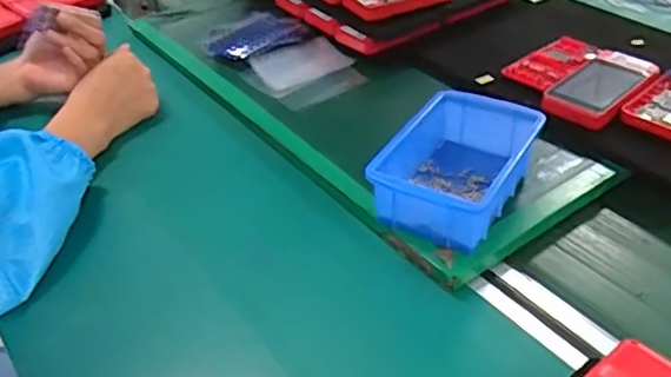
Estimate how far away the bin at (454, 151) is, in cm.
53.8
